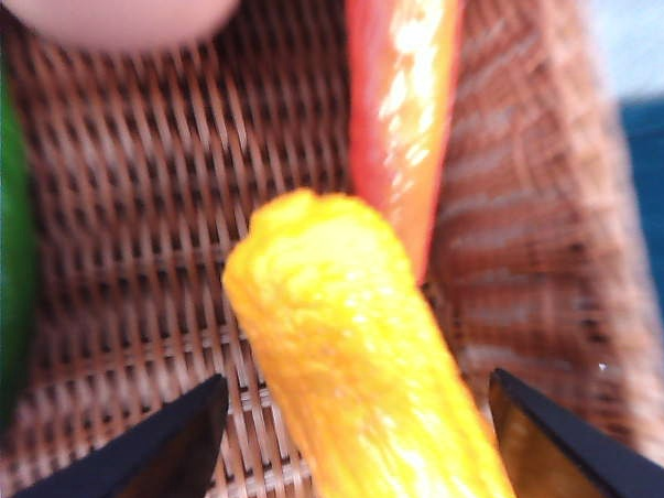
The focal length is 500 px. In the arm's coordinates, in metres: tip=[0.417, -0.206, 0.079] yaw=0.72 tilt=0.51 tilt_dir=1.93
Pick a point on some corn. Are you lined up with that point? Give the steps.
Corn: at (362, 386)
Where the gripper would land: (364, 385)
Offset right in the picture ≈ -0.003 m
Offset up in the picture ≈ 0.001 m
Picture right, in the arm's axes = (cos(yaw), sin(yaw)) = (cos(0.72), sin(0.72)) = (0.752, 0.659)
Picture up, in the arm's axes = (-sin(yaw), cos(yaw)) = (-0.659, 0.752)
Move = offset right × picture right + offset up × picture up = -0.003 × (0.752, 0.659) + 0.001 × (-0.659, 0.752) = (-0.003, -0.001) m
Target = tip + move = (0.417, -0.206) + (-0.003, -0.001) = (0.414, -0.207) m
Distance to move = √((-0.003)² + (-0.001)²) = 0.003 m
Lined up (within 0.02 m)? 0.003 < 0.02, so yes
